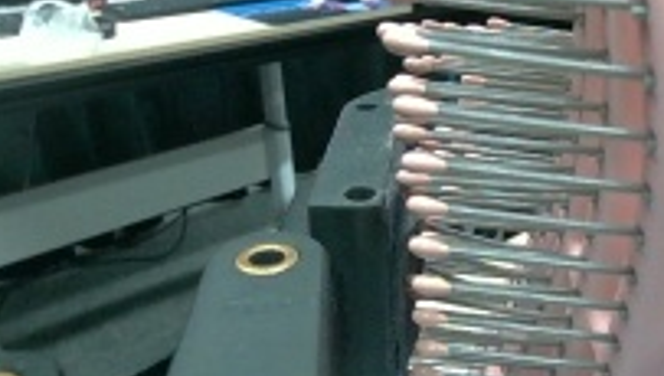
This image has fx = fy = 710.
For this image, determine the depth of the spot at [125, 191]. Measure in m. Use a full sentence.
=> The spot at [125, 191] sits 1.81 meters from the camera.
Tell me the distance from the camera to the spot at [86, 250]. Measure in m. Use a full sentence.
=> As far as I can tell, the spot at [86, 250] is 2.21 meters from the camera.
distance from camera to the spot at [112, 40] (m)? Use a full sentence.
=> The z-distance from the camera to the spot at [112, 40] is 1.29 meters.
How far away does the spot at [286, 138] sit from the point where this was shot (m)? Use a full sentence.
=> The spot at [286, 138] sits 1.92 meters from the camera.
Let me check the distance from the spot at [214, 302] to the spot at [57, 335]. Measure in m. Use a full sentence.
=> The vector from the spot at [214, 302] to the spot at [57, 335] has a length of 1.94 meters.
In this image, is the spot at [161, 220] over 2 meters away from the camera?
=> yes
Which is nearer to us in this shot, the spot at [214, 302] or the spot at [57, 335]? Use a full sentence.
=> Depth-wise, of the spot at [214, 302] and the spot at [57, 335], the nearer is the spot at [214, 302].
